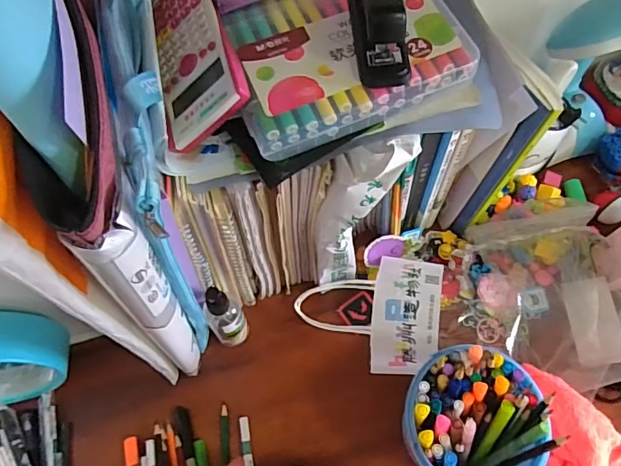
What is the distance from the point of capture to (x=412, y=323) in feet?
1.79

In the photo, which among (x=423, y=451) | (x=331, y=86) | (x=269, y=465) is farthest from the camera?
(x=269, y=465)

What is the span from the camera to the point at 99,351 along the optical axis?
59.1cm

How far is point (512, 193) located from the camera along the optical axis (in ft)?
2.15

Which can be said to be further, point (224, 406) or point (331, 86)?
point (224, 406)

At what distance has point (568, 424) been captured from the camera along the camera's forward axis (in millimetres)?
484

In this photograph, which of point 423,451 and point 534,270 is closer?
point 423,451

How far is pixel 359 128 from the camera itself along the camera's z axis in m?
0.37

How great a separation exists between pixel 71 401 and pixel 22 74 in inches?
17.86

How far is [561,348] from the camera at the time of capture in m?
0.55

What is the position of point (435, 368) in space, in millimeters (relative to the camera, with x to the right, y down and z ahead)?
(121, 129, 451)

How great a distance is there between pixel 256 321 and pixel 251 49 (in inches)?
13.56

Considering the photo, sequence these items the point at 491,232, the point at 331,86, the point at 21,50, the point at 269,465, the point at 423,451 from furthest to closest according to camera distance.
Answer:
1. the point at 491,232
2. the point at 269,465
3. the point at 423,451
4. the point at 331,86
5. the point at 21,50

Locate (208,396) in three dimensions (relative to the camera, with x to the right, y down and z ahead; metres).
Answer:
(-0.117, 0.190, 0.573)

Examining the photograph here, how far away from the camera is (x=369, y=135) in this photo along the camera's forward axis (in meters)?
0.39

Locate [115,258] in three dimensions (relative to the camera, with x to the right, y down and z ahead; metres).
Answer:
(-0.116, 0.015, 0.297)

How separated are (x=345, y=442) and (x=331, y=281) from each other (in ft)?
0.61

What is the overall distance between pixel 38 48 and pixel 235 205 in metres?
0.18

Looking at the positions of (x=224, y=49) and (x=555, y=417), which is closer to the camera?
(x=224, y=49)

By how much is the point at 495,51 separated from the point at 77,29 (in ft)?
1.11

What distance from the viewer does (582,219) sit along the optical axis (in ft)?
1.90

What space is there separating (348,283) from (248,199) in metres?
0.24

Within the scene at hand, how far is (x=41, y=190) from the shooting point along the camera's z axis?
0.27 metres
